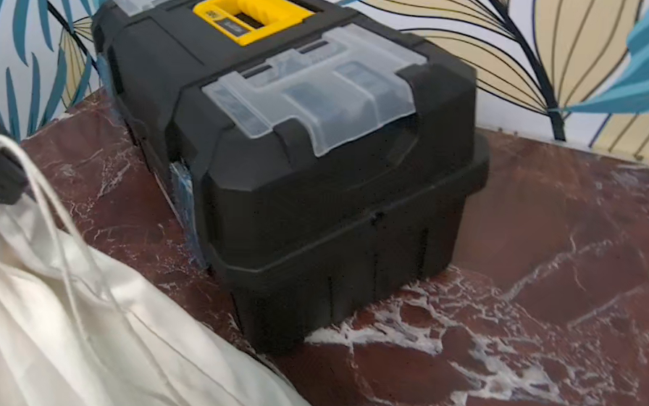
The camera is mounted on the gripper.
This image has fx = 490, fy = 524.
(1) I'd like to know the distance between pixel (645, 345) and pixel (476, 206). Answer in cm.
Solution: 15.2 cm
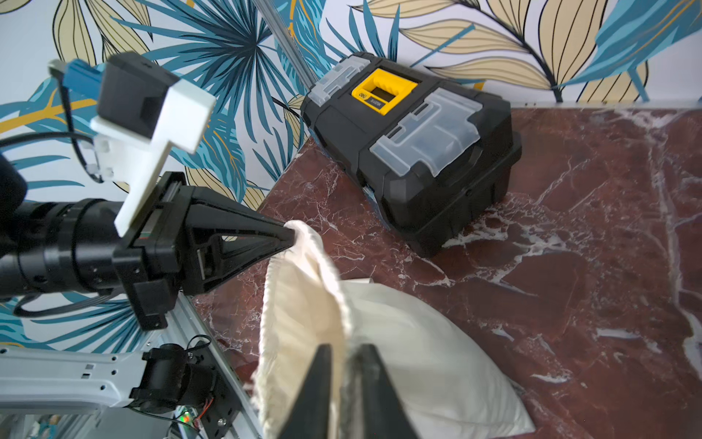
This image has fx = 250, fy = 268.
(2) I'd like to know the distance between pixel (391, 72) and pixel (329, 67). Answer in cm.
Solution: 37.7 cm
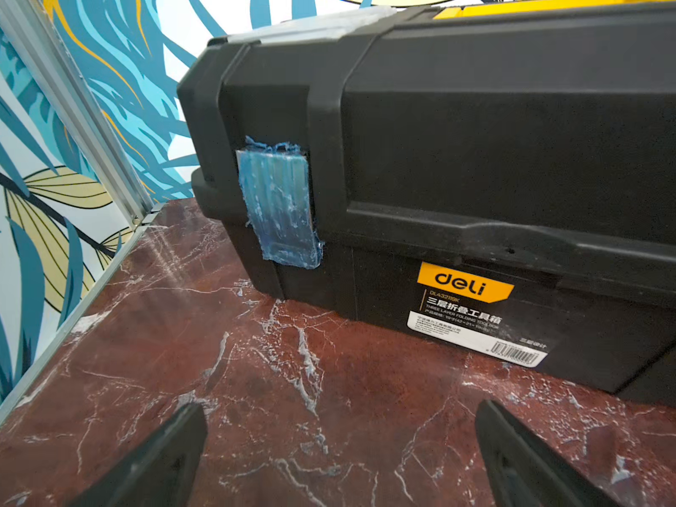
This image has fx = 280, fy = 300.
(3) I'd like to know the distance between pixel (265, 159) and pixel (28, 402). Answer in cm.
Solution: 25.5 cm
